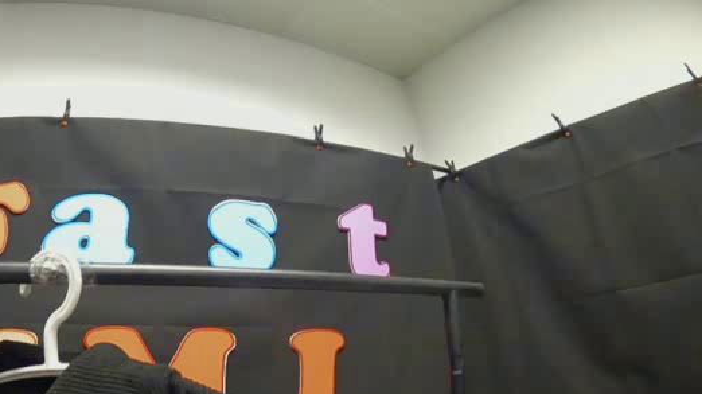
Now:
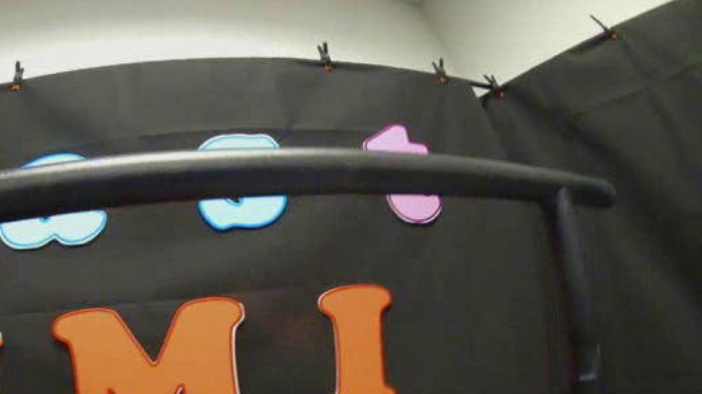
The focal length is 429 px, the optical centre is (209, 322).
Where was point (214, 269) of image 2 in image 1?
[214, 305]
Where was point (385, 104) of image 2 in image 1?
[360, 183]
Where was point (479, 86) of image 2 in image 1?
[438, 170]
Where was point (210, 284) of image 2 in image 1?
[211, 317]
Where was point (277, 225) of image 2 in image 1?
[266, 275]
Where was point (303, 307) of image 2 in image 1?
[278, 342]
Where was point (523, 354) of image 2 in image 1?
[445, 393]
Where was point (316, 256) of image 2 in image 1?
[293, 303]
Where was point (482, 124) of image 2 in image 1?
[434, 203]
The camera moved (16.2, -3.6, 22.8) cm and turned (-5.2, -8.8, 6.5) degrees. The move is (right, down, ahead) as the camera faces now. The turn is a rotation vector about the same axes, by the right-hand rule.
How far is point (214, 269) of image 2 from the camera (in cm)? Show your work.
Same point in image 1: (214, 305)
Lens distortion: too large to triangulate
Depth: about 83.0 cm
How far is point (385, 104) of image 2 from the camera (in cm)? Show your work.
Same point in image 1: (360, 183)
Lens distortion: too large to triangulate
Depth: about 101.6 cm
